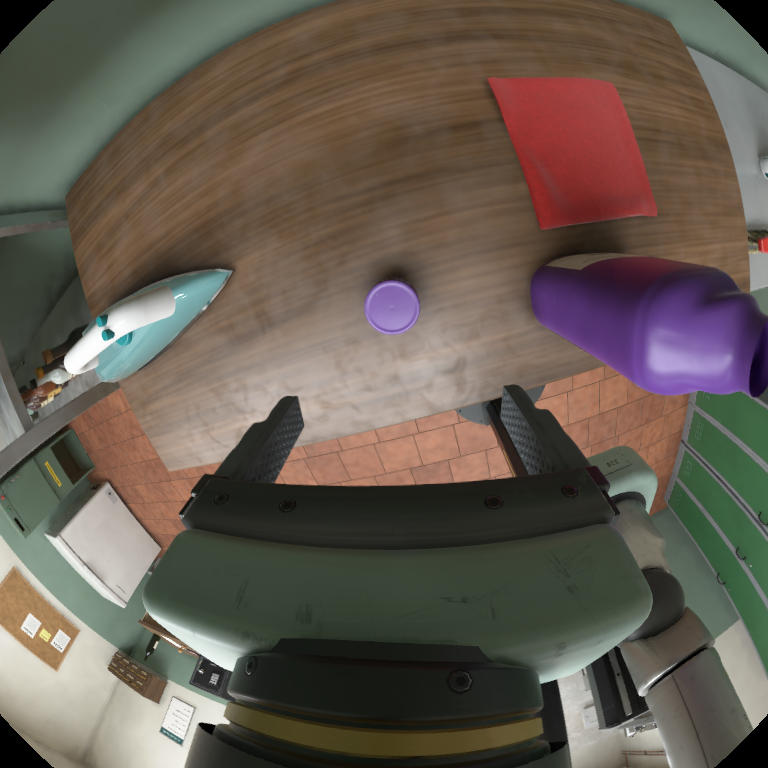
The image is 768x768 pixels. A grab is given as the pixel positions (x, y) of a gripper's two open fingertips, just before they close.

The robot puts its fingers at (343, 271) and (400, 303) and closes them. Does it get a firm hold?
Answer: No

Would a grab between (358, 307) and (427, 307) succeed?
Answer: Yes

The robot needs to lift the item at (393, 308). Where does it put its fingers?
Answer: [[359, 293], [427, 312]]

